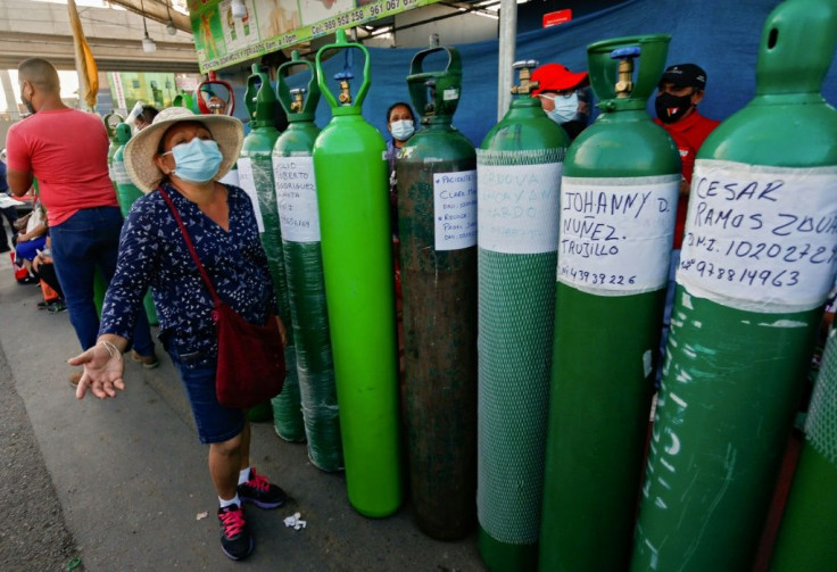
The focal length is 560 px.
Question: Need to know how long the green oxygen cylinder @ x=440, y=301 is before moving on.
Answer: 1.40 m.

Question: Need to know how long the woman wearing straw hat @ x=185, y=291 is before moving on.
Answer: 1.33 m.

Question: Need to know how long the straw sun hat @ x=159, y=127 is before moving on.
Answer: 0.37 m.

Question: How far would I have to move to get from the face mask on chin @ x=197, y=160 to the woman wearing straw hat @ x=185, y=291 in a straight line?
Answer: 0.38 m.

Question: How far is the green oxygen cylinder @ x=440, y=301 located from the straw sun hat @ x=159, y=127?
Answer: 0.96 m.

